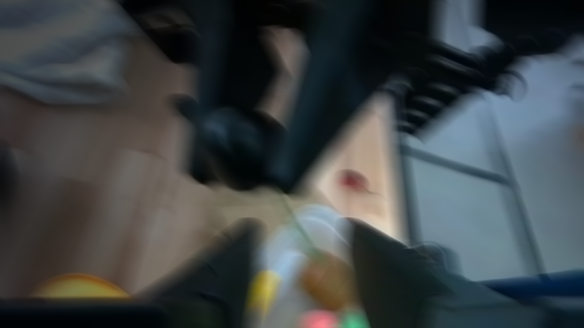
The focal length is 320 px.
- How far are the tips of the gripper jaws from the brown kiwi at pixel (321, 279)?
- 22.3 centimetres
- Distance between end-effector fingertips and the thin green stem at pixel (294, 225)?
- 19.4 centimetres
